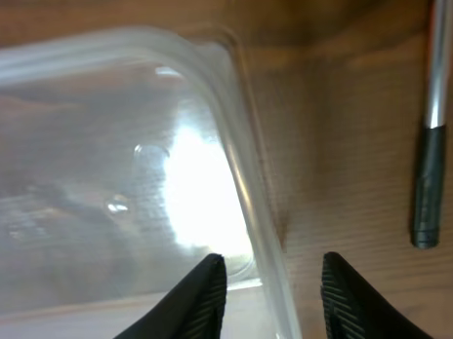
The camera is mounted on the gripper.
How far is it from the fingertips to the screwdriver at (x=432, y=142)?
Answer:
0.120 metres
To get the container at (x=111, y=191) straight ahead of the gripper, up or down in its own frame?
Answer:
Down
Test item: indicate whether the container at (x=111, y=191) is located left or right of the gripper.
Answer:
Left
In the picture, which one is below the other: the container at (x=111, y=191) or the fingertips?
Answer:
The fingertips
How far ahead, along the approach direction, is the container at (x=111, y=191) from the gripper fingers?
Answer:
0.092 metres
